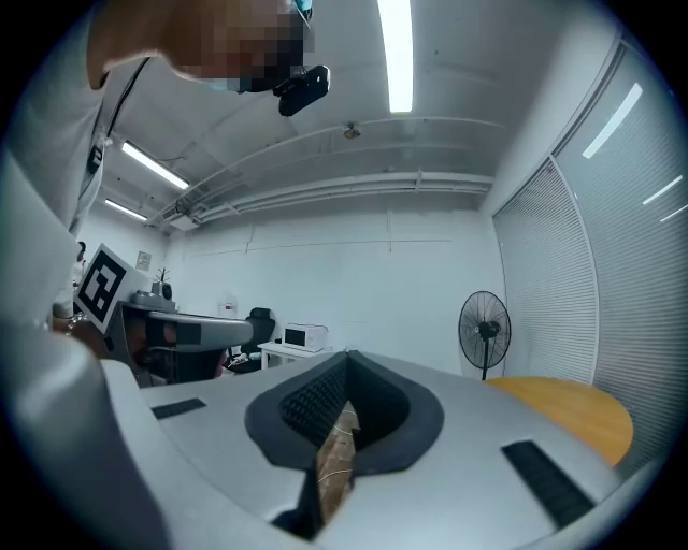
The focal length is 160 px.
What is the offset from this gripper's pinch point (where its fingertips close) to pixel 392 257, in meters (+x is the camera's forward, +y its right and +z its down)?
(2.053, 0.627, -0.259)

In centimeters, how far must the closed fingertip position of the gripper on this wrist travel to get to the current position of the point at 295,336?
182.7

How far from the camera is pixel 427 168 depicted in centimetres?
224.5

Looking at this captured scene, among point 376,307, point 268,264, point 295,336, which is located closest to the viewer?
point 295,336

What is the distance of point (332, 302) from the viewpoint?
2205 millimetres

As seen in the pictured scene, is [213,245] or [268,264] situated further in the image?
[213,245]

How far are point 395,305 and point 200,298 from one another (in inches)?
152.20

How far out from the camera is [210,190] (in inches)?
106.17

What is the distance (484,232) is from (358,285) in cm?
197.1

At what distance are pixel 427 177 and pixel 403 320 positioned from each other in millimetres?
1787

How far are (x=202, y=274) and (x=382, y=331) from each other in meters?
3.84

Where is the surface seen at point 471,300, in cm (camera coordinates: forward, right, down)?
(154.8, 138.0, 30.9)

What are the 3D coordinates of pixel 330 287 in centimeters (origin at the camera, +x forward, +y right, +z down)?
(225.4, -23.0, 20.7)

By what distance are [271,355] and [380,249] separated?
225.7 cm

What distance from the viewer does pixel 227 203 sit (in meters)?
2.28

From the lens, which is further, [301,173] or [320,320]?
[301,173]

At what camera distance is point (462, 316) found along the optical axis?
5.187 ft

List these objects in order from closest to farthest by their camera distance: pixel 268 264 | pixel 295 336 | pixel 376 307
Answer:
1. pixel 295 336
2. pixel 376 307
3. pixel 268 264

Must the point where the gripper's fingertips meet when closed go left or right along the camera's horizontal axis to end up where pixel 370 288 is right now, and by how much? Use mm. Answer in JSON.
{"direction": "right", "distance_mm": 315}

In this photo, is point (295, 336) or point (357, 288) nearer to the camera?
point (295, 336)

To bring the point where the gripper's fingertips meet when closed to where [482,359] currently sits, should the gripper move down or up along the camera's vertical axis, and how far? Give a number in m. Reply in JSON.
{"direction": "down", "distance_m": 0.889}

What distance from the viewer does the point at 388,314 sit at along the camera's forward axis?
202.2 cm

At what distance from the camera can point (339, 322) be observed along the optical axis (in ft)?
6.99

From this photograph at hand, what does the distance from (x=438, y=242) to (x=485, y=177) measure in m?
1.06

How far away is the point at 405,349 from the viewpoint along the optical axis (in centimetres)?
188.7

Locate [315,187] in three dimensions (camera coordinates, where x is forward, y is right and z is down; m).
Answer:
(1.966, -0.411, -1.109)

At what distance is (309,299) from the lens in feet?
7.50
